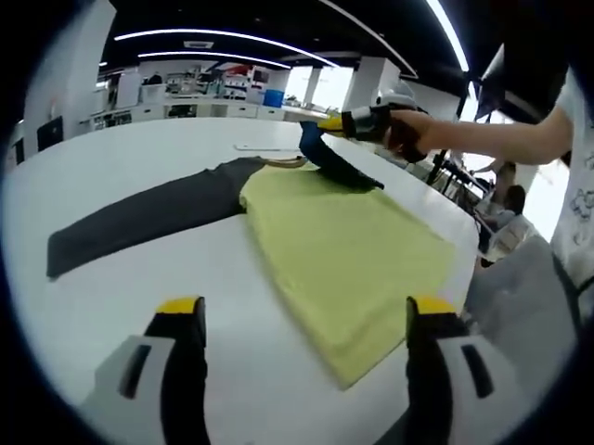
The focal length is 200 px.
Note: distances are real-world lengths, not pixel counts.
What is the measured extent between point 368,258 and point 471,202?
2249 mm

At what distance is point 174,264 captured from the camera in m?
0.165

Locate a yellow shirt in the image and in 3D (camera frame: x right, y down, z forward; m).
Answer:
(348,254), at (0.056, 0.047, 0.244)

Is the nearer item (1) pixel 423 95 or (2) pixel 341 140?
(2) pixel 341 140

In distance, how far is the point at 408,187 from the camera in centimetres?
59.7

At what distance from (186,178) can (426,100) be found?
17.724ft

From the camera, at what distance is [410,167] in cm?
225.2

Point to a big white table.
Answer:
[130, 167]

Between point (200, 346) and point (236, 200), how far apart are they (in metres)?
0.232

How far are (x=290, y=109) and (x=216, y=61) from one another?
14.642ft

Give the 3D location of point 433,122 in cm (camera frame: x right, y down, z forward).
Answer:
(21.9, -16.0, 24.9)

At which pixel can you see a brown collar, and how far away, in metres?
[283,164], 0.435 metres

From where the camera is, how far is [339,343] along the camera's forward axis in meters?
0.140

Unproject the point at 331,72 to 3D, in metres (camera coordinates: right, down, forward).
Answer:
(0.859, -4.571, 4.893)

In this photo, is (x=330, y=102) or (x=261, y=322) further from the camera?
(x=330, y=102)

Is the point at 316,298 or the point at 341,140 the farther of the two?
the point at 341,140

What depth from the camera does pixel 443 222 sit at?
43.7 centimetres

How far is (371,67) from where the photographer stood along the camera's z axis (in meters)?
3.301

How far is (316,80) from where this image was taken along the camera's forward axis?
17.422 ft

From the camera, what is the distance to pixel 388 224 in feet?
1.099
